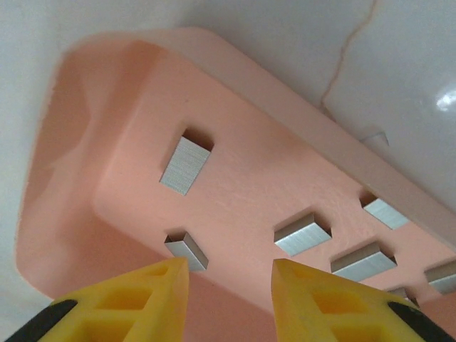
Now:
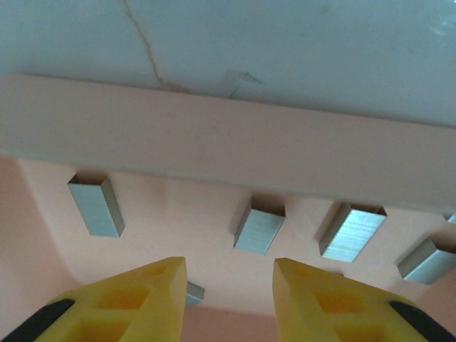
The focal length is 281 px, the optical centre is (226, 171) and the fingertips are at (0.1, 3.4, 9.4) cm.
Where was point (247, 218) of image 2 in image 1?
[304, 226]
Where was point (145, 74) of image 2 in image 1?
[316, 93]
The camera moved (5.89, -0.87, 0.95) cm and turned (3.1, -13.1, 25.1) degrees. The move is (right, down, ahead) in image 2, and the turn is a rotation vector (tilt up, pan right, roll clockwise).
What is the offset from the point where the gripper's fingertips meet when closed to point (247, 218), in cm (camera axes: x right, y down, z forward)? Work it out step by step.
In image 1: (304, 226)
Lens distortion: small
With the camera's turn undone = (304, 226) rotated by (-3.1, 13.1, -25.1) degrees = (401, 190)
Parallax in x = 401 − 247 = 154 px
Pixels from centre = 401 − 226 = 175 px
Depth = (focal length × move right − pixels from centre × move ahead) / parallax = (281 × 5.89 − 175 × 0.95) / 154 = (1655.09 − 166.25) / 154 = 1488.84 / 154 = 9.7 cm
Right of the camera = (x − centre x) × depth / focal length = (247 − 226) × 9.7 / 281 = 0.7 cm
Down from the camera = (y − centre y) × depth / focal length = (218 − 171) × 9.7 / 281 = 1.6 cm
Offset = (right, down, depth) − fingertips = (0.7, 1.6, 9.7) − (0.1, 3.4, 9.4) = (0.6, -1.8, 0.3) cm
Is that point where the fingertips would close? maybe
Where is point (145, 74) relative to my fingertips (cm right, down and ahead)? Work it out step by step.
In image 1: (316, 93)
Lens distortion: small
With the camera's turn undone = (316, 93) rotated by (-3.1, 13.1, -25.1) degrees = (346, 55)
Parallax in x = 346 − 145 = 201 px
Pixels from centre = 346 − 226 = 120 px
Depth = (focal length × move right − pixels from centre × move ahead) / parallax = (281 × 5.89 − 120 × 0.95) / 201 = (1655.09 − 114) / 201 = 1541.09 / 201 = 7.7 cm
Right of the camera = (x − centre x) × depth / focal length = (145 − 226) × 7.7 / 281 = -2.2 cm
Down from the camera = (y − centre y) × depth / focal length = (74 − 171) × 7.7 / 281 = -2.7 cm
Offset = (right, down, depth) − fingertips = (-2.2, -2.7, 7.7) − (0.1, 3.4, 9.4) = (-2.3, -6.1, -1.7) cm
Is that point where the fingertips would close? no
